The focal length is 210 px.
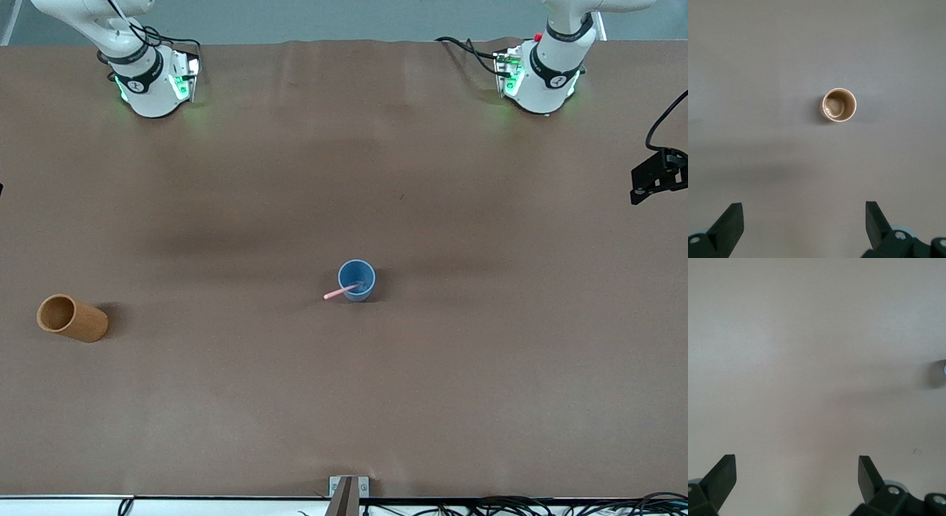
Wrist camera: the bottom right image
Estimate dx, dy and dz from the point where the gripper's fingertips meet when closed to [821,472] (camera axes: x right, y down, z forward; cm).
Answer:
(3.0, 20.1, 48.1)

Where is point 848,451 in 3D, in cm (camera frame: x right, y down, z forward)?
(9.7, 19.8, 63.8)

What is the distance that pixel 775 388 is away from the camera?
0.597 meters

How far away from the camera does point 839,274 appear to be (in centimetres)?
55.9

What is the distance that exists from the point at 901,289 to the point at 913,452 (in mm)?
480

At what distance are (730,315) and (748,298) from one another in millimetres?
71

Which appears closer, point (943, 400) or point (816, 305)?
point (816, 305)

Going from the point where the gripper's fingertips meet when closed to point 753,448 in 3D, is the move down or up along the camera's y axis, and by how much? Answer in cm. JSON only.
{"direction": "down", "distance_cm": 12.3}

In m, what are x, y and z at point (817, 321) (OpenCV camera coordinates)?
(0.000, -0.181, 0.575)

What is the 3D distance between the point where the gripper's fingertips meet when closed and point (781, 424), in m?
0.463

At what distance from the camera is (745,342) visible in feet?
1.883

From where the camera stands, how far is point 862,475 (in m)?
0.139

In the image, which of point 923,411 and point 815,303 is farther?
point 923,411

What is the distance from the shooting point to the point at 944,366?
0.611m

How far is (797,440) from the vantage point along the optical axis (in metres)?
0.624

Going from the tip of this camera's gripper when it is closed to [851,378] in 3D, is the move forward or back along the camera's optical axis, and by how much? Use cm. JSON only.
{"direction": "forward", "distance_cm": 44.0}

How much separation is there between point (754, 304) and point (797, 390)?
0.265 meters

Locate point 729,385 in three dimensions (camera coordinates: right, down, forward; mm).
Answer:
(-253, -5, 590)

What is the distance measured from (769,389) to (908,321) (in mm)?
434

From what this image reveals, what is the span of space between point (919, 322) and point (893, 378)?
0.171m

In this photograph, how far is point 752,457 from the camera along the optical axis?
0.627 m

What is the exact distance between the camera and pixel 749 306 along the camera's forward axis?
56.0cm

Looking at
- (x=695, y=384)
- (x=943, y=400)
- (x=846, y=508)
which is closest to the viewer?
(x=695, y=384)

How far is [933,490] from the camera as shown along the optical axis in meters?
0.672

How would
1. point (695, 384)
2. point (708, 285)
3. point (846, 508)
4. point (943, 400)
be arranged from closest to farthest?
point (708, 285) < point (695, 384) < point (943, 400) < point (846, 508)

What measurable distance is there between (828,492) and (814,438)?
189 millimetres
